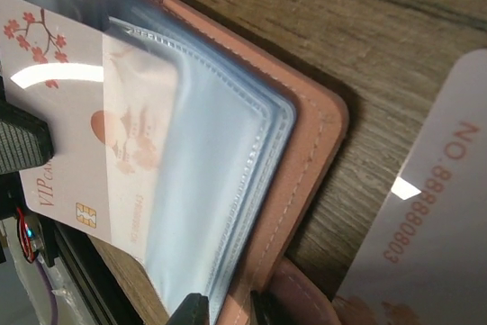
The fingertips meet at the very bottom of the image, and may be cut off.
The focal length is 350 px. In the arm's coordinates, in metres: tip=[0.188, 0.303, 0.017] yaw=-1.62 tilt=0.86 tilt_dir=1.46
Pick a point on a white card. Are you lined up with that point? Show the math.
White card: at (103, 93)
Where the gripper would land if lowered vertically: (242, 306)
Gap right in the picture ≈ -0.045 m
Gap up in the picture ≈ 0.055 m
Picture right, in the arm's axes = (cos(yaw), sin(yaw)) = (cos(-1.62), sin(-1.62)) = (-0.049, -0.999)
Picture up, in the arm's axes = (-sin(yaw), cos(yaw)) = (0.999, -0.049)
Move = gap right · picture right + gap up · picture up = -0.045 · (-0.049, -0.999) + 0.055 · (0.999, -0.049) = (0.057, 0.042) m
New position = tip + move = (0.188, 0.303) + (0.057, 0.042) = (0.245, 0.345) m
Distance to move = √(0.057² + 0.042²) = 0.071 m
Lined up (within 0.02 m)? 0.071 ≥ 0.02, so no
